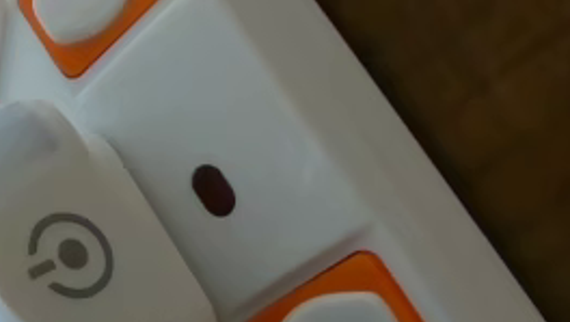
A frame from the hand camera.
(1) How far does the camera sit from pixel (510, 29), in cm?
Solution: 8.4 cm
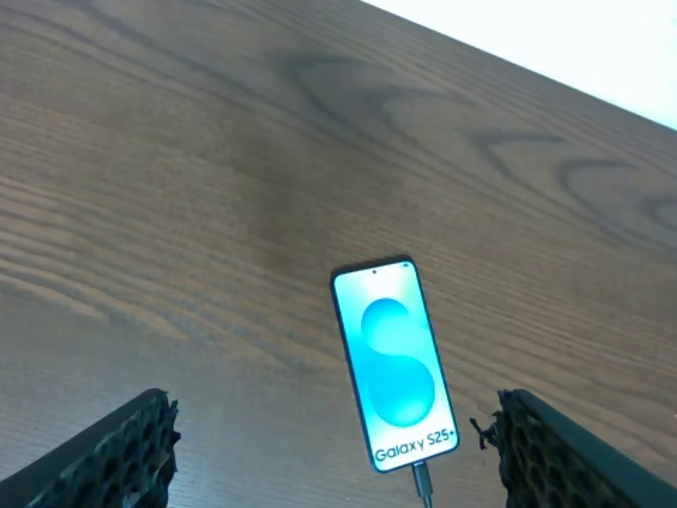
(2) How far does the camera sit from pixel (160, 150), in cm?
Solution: 36.5 cm
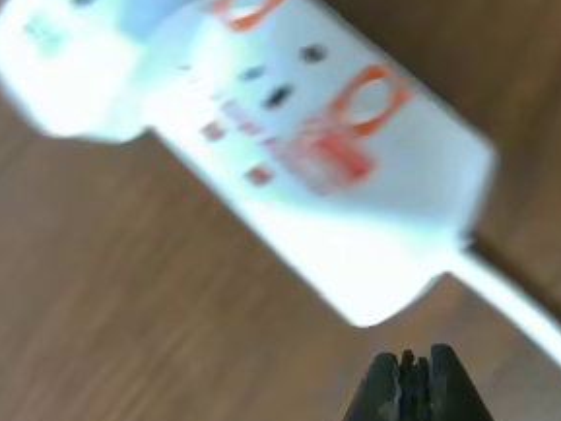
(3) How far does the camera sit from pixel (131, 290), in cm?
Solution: 24.9 cm
